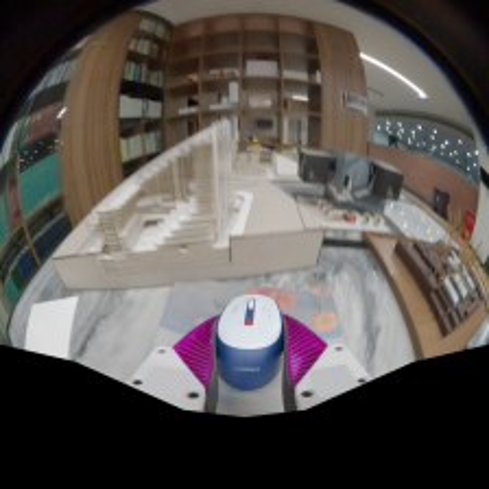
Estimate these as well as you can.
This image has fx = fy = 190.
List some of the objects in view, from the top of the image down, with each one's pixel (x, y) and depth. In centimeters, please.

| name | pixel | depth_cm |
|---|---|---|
| white architectural model | [188, 212] | 26.8 |
| colorful printed mat | [188, 304] | 27.5 |

